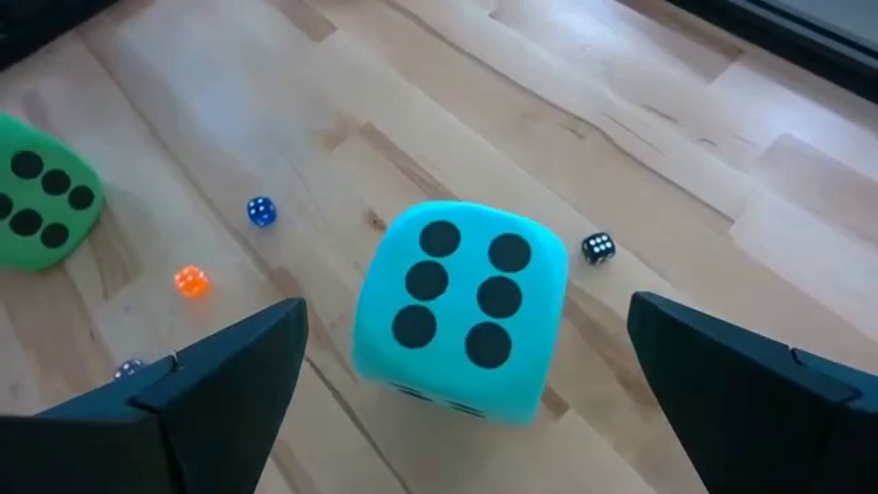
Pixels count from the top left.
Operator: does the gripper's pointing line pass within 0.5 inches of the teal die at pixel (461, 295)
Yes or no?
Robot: No.
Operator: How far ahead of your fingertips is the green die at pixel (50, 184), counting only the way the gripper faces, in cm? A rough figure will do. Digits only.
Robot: 17
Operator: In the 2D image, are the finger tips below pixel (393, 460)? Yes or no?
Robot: No.
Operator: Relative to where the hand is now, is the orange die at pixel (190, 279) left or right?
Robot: left
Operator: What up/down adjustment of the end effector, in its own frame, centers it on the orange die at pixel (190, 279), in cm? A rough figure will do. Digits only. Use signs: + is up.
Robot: -6
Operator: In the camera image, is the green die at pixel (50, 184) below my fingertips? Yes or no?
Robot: No.
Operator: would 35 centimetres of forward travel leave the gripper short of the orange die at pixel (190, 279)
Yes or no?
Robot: No.
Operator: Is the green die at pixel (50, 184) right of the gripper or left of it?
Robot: left
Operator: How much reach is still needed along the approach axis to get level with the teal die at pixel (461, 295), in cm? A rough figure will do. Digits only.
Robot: 6
